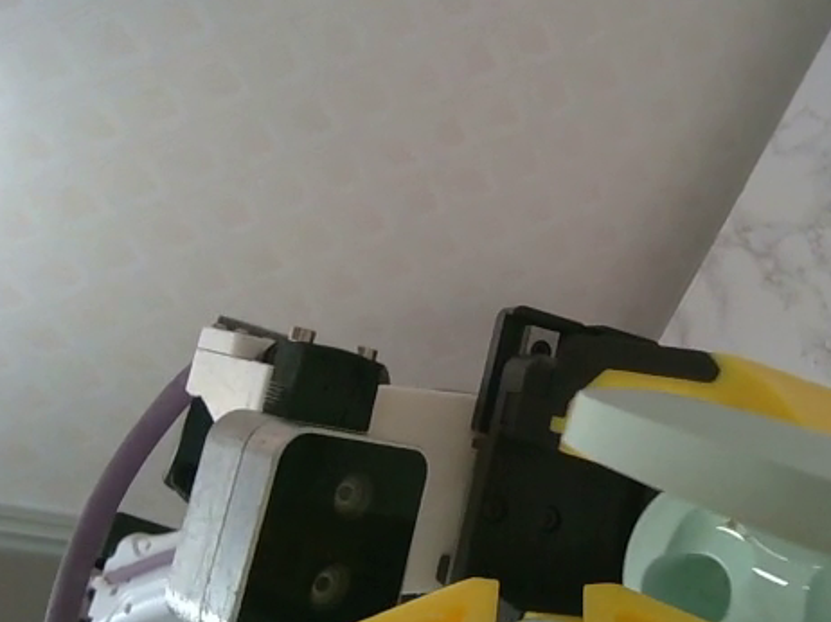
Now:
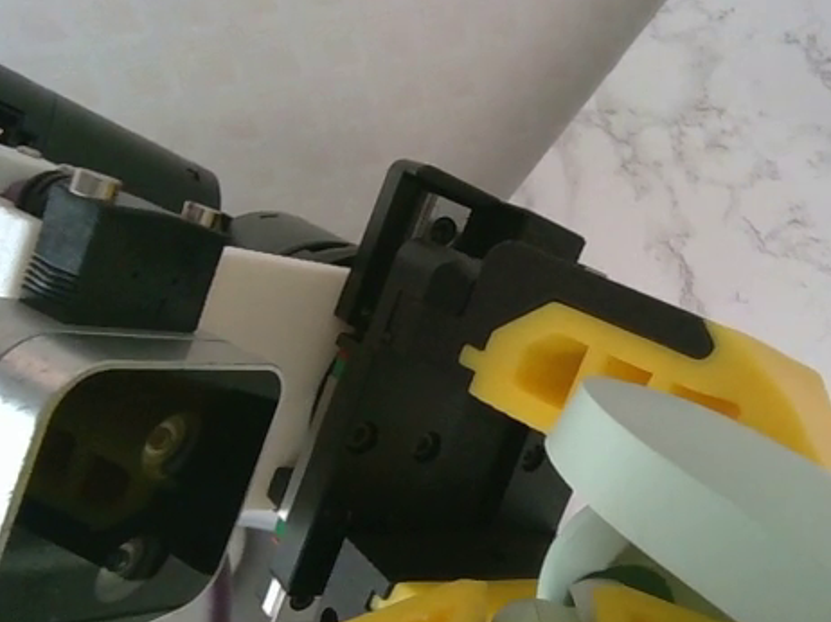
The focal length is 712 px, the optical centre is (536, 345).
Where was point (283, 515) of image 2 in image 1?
out of view
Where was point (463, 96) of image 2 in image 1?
[606, 243]
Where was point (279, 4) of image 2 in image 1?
[437, 201]
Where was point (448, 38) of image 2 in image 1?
[584, 197]
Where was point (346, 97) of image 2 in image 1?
[502, 266]
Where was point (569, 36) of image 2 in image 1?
[696, 170]
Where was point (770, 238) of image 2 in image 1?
out of view
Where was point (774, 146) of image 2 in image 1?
out of view
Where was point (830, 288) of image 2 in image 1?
out of view
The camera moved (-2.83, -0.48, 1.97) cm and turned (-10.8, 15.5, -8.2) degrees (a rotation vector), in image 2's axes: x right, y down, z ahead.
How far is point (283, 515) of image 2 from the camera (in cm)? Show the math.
In image 1: out of view, so can't triangulate
Depth ≈ 13.5 cm
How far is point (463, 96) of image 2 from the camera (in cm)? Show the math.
In image 1: (606, 243)
Lens distortion: small
With the camera's turn undone = (606, 243) rotated by (10.8, -15.5, 8.2) degrees = (436, 96)
Disparity in x = 436 - 463 = -27 px
Pixels from centre = 436 - 536 = -100 px
Depth = (focal length · move right - pixels from centre · move ahead) / disparity = (712 · (-2.83) - (-100) · 1.97) / (-27) = (-2014.96 - (-197)) / (-27) = -1817.96 / (-27) = 67.3 cm
